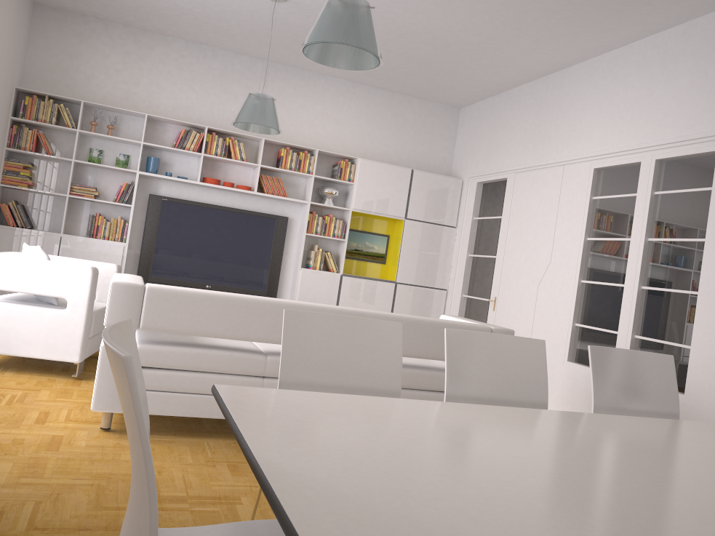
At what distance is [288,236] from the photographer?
26.4ft

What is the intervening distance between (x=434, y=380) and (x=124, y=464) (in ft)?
6.47

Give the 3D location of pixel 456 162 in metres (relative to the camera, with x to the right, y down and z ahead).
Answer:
(1.35, -1.44, 8.76)

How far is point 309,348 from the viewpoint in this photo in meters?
2.36

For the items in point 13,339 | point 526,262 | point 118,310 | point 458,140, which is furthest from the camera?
point 458,140

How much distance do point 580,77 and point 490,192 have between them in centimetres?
226

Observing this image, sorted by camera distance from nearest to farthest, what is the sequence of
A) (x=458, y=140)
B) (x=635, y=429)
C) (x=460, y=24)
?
(x=635, y=429)
(x=460, y=24)
(x=458, y=140)

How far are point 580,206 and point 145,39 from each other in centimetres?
522

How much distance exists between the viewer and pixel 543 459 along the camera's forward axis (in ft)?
5.12

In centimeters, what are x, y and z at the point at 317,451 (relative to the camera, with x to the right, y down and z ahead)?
(-8, 38, 135)

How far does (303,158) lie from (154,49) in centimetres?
214

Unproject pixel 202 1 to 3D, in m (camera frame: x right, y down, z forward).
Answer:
(-1.53, -2.64, 6.31)

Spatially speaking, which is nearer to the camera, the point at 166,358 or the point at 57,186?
the point at 166,358

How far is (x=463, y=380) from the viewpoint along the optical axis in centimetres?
255

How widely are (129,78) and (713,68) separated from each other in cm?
598

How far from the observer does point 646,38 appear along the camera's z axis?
18.6 feet

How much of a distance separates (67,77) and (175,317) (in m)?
4.84

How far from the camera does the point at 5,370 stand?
15.5ft

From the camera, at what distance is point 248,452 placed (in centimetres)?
130

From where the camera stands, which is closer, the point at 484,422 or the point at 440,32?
the point at 484,422

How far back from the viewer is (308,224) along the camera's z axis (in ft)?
25.9

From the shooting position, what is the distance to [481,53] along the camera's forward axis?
6638mm

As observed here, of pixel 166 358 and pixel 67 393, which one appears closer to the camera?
pixel 166 358
